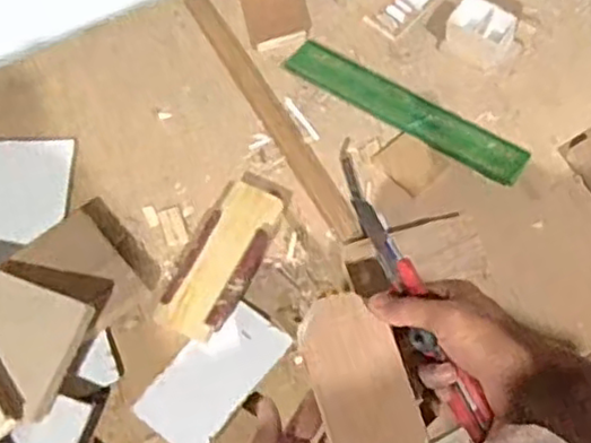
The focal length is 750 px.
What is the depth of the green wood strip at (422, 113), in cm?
72.9
